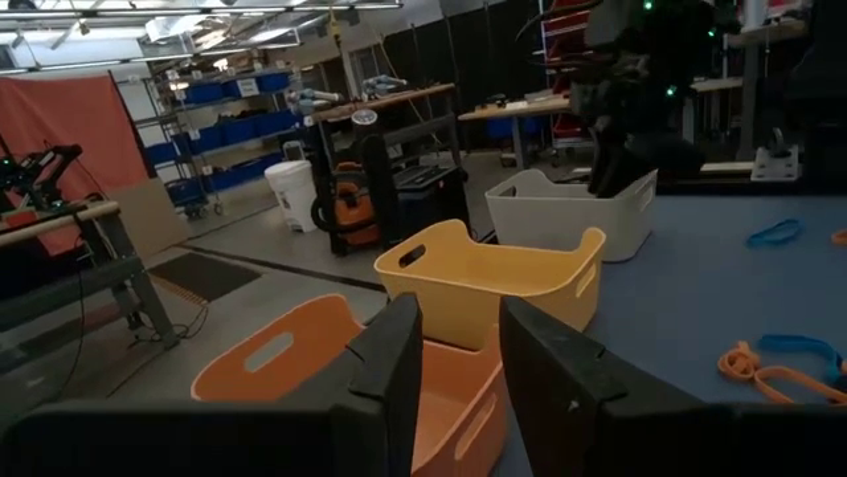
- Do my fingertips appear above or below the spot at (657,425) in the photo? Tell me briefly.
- In the photo, the fingertips are above the spot at (657,425).
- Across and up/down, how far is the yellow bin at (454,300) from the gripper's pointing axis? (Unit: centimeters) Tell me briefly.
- Go 1.3 centimeters to the right and 11.6 centimeters down.
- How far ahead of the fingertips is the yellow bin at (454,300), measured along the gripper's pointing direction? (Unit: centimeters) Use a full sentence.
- The yellow bin at (454,300) lies ahead of the gripper tips, along the gripper axis, by 23.2 centimeters.
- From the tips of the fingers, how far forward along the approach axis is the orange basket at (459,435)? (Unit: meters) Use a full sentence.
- The gripper's remaining advance to be level with the orange basket at (459,435) is 0.077 meters.
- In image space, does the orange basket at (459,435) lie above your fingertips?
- No.
